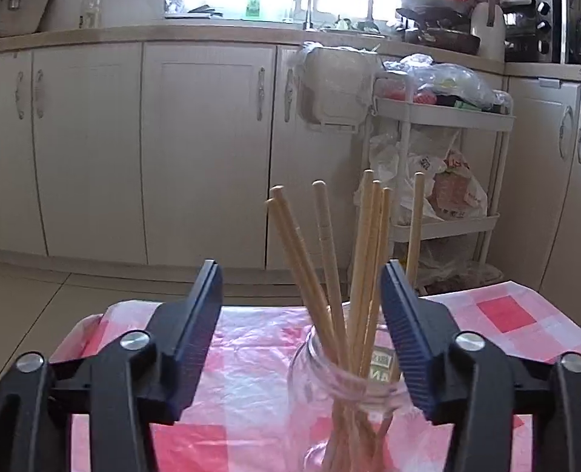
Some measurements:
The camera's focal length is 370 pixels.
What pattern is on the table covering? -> pink and white checks
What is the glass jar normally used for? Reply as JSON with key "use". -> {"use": "storing or holding things"}
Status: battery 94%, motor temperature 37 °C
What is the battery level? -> 94%
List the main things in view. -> jar, wooden sticks, table, gripper fingers, cabinets, shelf rack, plastic bags
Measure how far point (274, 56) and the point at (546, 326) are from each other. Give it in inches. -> Roughly 34.6 inches.
